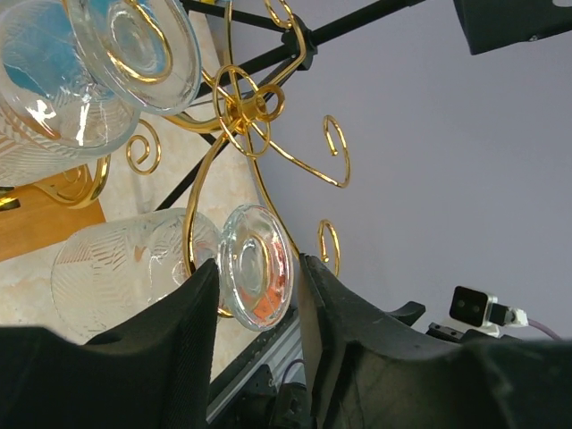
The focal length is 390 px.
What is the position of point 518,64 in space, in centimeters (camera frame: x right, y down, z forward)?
(36.8, -23.7, 62.9)

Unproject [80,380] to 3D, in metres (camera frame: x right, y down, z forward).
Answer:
(-0.020, 0.017, 0.037)

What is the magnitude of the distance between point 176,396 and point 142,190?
532 millimetres

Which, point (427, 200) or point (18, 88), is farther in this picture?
point (427, 200)

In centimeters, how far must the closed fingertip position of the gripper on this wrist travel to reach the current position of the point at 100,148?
8.7

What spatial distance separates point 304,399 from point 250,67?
496mm

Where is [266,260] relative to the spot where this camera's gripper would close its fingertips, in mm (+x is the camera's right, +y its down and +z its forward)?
(0, 1, 24)

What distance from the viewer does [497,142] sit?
668 millimetres

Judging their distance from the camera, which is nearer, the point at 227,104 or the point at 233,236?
the point at 233,236

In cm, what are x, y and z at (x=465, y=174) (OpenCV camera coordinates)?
(31.7, -7.1, 70.4)

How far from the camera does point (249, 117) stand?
0.224 metres

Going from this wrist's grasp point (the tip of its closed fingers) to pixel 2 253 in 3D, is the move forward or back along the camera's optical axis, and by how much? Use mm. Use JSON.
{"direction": "forward", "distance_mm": 213}

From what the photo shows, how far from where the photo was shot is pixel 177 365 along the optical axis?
0.209 ft

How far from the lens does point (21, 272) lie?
1.285 ft

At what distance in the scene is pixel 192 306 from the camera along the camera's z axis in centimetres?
9.4

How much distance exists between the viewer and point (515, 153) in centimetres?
65.9

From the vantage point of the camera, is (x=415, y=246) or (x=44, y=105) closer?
(x=44, y=105)

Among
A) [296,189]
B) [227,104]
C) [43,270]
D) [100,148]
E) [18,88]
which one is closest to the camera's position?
[18,88]

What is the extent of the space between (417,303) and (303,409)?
0.246 m

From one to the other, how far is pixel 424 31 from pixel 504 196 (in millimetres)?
316

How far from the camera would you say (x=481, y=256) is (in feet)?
2.373

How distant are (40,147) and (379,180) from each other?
0.690 meters

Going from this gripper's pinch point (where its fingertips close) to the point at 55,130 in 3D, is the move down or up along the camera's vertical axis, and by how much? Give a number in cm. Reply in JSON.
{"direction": "up", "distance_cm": 5.3}

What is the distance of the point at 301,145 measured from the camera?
831 mm

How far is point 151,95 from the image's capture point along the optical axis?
133 mm

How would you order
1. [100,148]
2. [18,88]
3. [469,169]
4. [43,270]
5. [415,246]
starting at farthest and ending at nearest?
[415,246] > [469,169] > [43,270] > [100,148] > [18,88]
